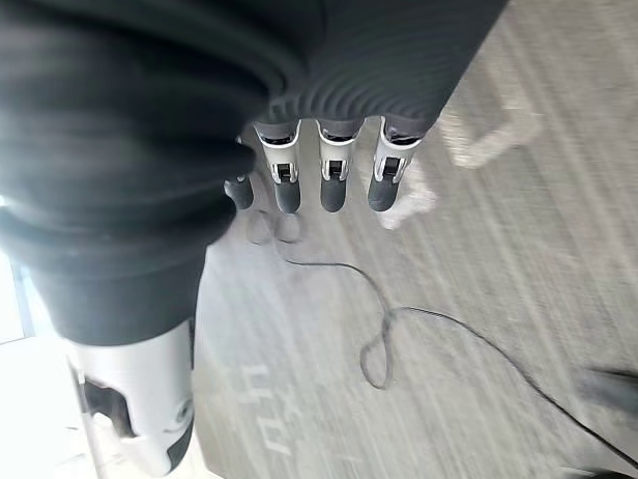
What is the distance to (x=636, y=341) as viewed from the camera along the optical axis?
51.4 centimetres

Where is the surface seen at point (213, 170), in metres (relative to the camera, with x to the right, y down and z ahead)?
(-0.022, -0.014, 0.067)

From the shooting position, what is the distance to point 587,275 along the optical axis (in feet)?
1.79

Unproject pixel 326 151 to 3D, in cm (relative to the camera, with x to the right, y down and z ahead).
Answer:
(0.4, -4.2, 15.8)

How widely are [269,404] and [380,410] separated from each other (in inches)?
26.99

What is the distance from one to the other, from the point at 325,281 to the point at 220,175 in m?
0.95

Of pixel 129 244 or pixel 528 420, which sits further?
pixel 528 420

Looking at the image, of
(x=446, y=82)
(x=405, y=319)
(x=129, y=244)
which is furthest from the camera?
(x=405, y=319)

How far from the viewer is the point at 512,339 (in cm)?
64.4

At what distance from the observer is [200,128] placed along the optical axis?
62mm

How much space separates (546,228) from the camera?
0.58m

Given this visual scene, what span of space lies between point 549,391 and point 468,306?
0.644 feet

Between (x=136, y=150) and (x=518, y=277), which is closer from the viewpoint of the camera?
(x=136, y=150)

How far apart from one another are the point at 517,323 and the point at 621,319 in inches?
5.92

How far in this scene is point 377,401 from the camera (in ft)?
3.04

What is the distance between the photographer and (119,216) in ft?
0.23

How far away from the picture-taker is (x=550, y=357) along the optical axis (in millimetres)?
601

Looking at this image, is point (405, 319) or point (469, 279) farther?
point (405, 319)

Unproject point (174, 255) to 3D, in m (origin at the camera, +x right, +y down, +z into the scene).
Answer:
(-0.037, 0.004, 0.081)

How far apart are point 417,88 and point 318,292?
3.106ft

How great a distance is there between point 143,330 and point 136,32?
0.07m

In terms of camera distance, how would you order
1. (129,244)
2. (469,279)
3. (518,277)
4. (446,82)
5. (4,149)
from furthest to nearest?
(469,279) > (518,277) > (446,82) > (129,244) > (4,149)

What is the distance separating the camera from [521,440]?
0.66m
